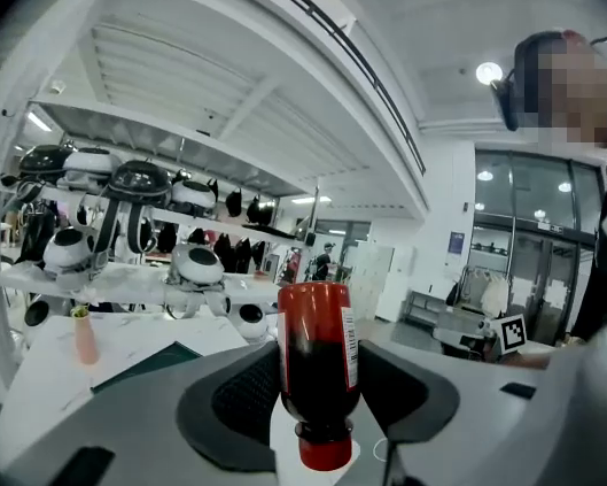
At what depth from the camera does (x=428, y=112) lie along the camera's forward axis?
114.69 inches

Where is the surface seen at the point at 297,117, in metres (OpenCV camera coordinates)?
(-0.092, -1.478, 1.834)

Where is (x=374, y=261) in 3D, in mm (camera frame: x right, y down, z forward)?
(1632, 412, 3754)

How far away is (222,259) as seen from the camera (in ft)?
4.910

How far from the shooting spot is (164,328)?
49.6cm

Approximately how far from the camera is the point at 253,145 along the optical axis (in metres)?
2.647

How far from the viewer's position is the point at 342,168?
2.840 m

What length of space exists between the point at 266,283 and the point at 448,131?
5.062 m

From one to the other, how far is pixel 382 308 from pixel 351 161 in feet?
9.832

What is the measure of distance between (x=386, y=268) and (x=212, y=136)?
13.414ft

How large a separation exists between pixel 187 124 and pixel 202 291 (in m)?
2.605

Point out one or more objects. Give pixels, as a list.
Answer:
- small bottle (317, 354)

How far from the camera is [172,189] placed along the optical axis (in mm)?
841

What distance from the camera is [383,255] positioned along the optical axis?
362.1cm

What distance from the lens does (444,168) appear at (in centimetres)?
317.4

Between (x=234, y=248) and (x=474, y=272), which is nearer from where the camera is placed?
(x=234, y=248)

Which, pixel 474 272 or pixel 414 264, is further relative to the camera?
pixel 414 264

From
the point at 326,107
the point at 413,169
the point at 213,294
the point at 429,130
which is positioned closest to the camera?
the point at 213,294
